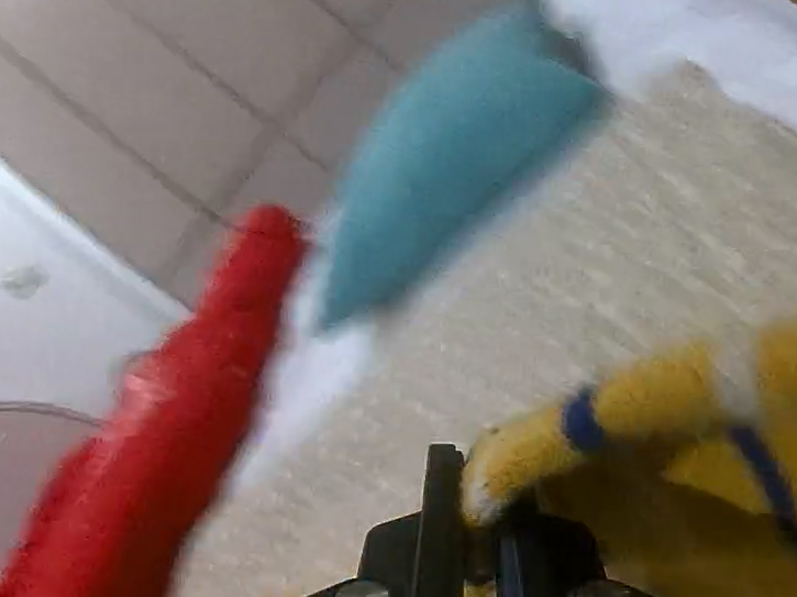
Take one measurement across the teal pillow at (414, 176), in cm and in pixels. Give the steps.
Real size: about 36.8 cm
Edge pixels: (330, 253), (567, 39)
Size in pixels = sqrt((567 - 330)^2 + (253 - 39)^2) = 319 px
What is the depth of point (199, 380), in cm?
99.6
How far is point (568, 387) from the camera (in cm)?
42.7
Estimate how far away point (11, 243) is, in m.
2.075
